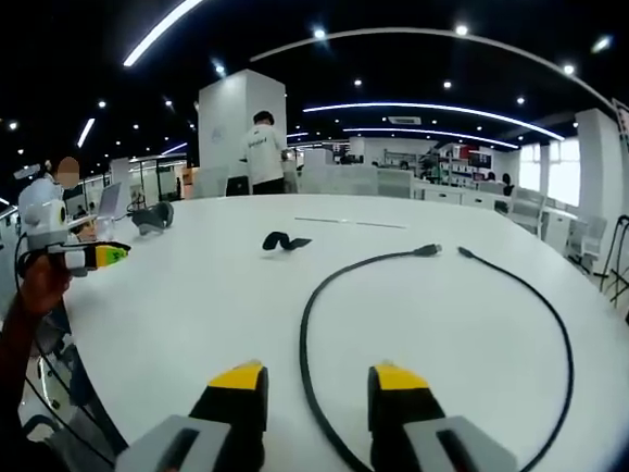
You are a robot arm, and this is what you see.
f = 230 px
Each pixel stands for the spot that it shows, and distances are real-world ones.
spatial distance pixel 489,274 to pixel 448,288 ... 9.5 cm.
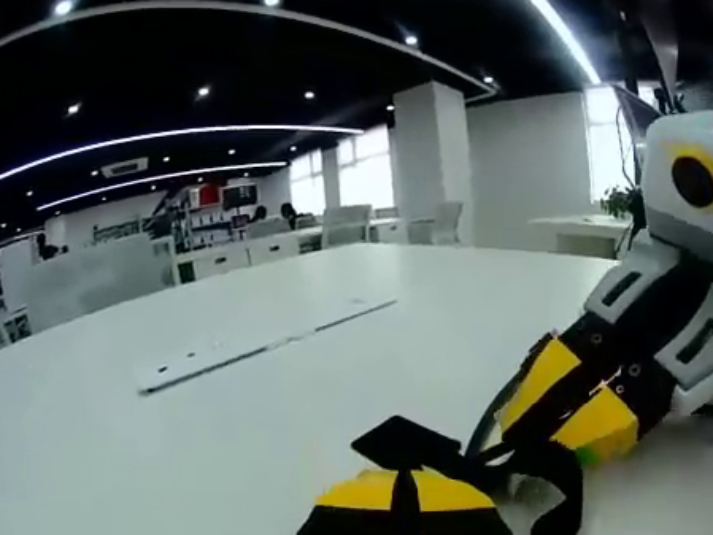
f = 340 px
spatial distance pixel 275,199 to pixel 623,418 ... 628.1 cm.
